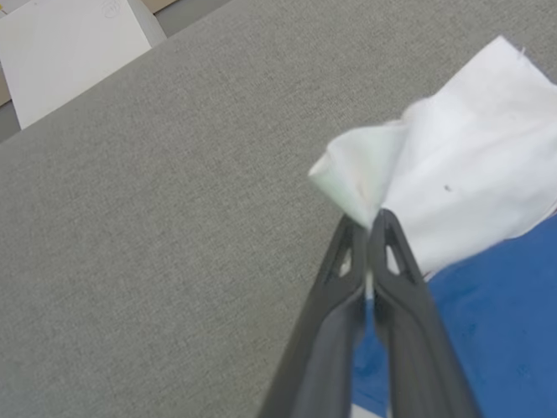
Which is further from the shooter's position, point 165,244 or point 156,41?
point 156,41

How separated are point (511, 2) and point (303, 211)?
0.200 meters

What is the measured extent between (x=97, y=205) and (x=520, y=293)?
0.272 m

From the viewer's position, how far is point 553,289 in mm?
198

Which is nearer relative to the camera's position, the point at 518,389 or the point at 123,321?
the point at 518,389

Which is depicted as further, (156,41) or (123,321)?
(156,41)

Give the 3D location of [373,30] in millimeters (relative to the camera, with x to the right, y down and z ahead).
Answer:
(66, -125, 275)

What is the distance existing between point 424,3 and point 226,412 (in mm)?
290

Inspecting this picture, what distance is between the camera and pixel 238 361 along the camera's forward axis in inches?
9.43

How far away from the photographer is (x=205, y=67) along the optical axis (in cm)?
31.4

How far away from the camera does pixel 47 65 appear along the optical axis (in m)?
0.683

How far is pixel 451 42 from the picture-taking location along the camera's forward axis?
25.2 centimetres

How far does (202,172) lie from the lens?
280 mm

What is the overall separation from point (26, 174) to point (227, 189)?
0.166 meters

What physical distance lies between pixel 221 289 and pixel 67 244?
117mm

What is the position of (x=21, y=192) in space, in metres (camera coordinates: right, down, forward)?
(-0.184, -0.012, 0.329)

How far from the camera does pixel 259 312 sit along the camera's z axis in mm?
242

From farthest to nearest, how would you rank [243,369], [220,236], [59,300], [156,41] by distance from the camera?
[156,41]
[59,300]
[220,236]
[243,369]

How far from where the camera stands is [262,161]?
269 millimetres

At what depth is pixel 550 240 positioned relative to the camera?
0.667 feet

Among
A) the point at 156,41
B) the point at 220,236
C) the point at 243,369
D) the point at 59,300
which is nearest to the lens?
the point at 243,369

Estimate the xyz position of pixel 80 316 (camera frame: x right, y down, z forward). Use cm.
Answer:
(-12.1, 6.7, 27.8)

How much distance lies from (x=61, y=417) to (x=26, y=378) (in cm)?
3.6
